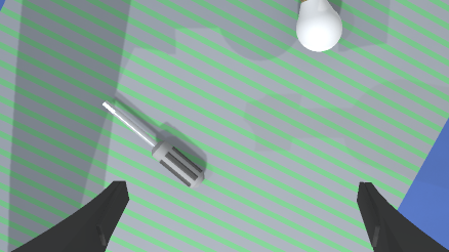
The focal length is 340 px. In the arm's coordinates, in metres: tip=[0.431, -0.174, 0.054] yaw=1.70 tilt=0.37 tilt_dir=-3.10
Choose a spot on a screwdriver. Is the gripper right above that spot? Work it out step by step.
Screwdriver: at (164, 153)
Going straight down, the gripper lands at: (246, 143)
Error right in the picture ≈ -0.059 m
Error up in the picture ≈ -0.004 m
Picture right, in the arm's axes = (cos(yaw), sin(yaw)) = (cos(1.70), sin(1.70)) = (-0.129, 0.992)
Picture up, in the arm's axes = (-sin(yaw), cos(yaw)) = (-0.992, -0.129)
Move = error right · picture right + error up · picture up = -0.059 · (-0.129, 0.992) + (-0.004) · (-0.992, -0.129) = (0.012, -0.058) m
Target = tip + move = (0.431, -0.174) + (0.012, -0.058) = (0.443, -0.232) m
Distance to move = √(0.012² + (-0.058)²) = 0.059 m
Lined up (within 0.02 m)? 0.059 ≥ 0.02, so no
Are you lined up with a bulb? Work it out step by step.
Bulb: at (316, 15)
Going straight down, the gripper lands at: (246, 143)
Error right in the picture ≈ 0.045 m
Error up in the picture ≈ 0.092 m
Picture right, in the arm's axes = (cos(yaw), sin(yaw)) = (cos(1.70), sin(1.70)) = (-0.129, 0.992)
Picture up, in the arm's axes = (-sin(yaw), cos(yaw)) = (-0.992, -0.129)
Move = error right · picture right + error up · picture up = 0.045 · (-0.129, 0.992) + 0.092 · (-0.992, -0.129) = (-0.097, 0.033) m
Target = tip + move = (0.431, -0.174) + (-0.097, 0.033) = (0.334, -0.141) m
Distance to move = √((-0.097)² + 0.033²) = 0.102 m
Lined up (within 0.02 m)? 0.102 ≥ 0.02, so no
